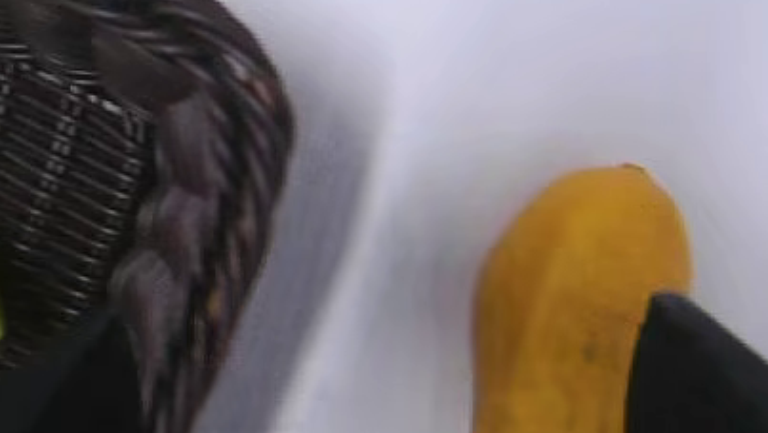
Prompt: how much do we shift the wrist sideways to center the fingers on the yellow-orange oval fruit at pixel column 568, row 283
Use inches.
Response: 1.9 inches right.

Prompt: How far in front of the tool tip does the yellow-orange oval fruit at pixel column 568, row 283 sit along the approach axis, ignoring sideways offset? Use inches.
Response: 4.2 inches.

